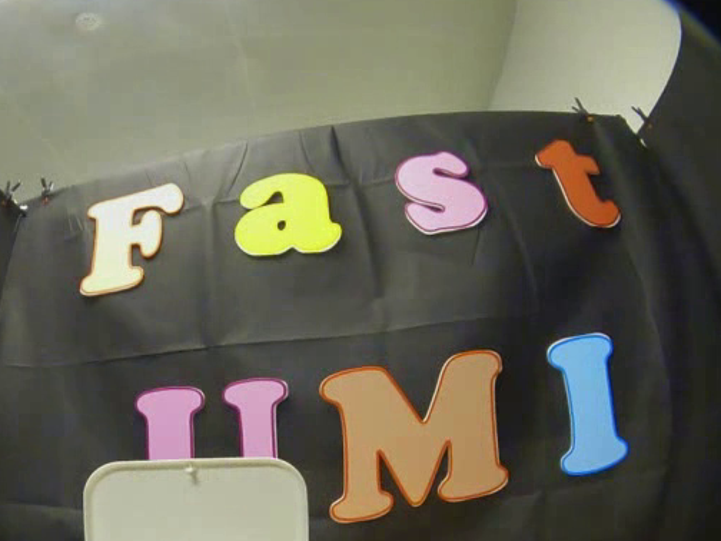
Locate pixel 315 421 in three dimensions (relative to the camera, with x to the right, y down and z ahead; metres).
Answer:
(-0.065, 0.280, 0.714)

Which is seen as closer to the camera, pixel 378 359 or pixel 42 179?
pixel 378 359

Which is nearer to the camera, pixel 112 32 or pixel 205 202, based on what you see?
pixel 205 202

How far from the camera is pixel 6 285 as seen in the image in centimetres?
84.9

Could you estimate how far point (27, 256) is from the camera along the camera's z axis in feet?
2.932

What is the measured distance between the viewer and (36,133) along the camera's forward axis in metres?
1.487

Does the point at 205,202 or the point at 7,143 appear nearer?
the point at 205,202

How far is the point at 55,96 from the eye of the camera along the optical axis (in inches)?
60.54

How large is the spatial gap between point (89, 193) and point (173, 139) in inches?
32.00

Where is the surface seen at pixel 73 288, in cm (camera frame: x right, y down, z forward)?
(-61.8, 2.7, 84.4)

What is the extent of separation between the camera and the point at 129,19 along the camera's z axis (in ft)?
4.709

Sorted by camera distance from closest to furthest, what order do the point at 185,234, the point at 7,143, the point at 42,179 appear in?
the point at 185,234 < the point at 42,179 < the point at 7,143

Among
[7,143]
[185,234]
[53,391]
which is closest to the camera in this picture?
[53,391]

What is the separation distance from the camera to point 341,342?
0.783 meters

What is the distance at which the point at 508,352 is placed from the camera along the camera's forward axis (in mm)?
791

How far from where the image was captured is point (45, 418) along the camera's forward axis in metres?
0.682

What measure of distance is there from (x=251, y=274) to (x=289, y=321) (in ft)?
0.452

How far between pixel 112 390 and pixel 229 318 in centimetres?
27.9

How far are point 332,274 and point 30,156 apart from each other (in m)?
1.486

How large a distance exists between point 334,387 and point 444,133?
70.8 centimetres

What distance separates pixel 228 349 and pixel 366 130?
25.99 inches

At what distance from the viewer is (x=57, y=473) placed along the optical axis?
63.0 centimetres

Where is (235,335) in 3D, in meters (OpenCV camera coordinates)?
(-0.226, 0.134, 0.788)
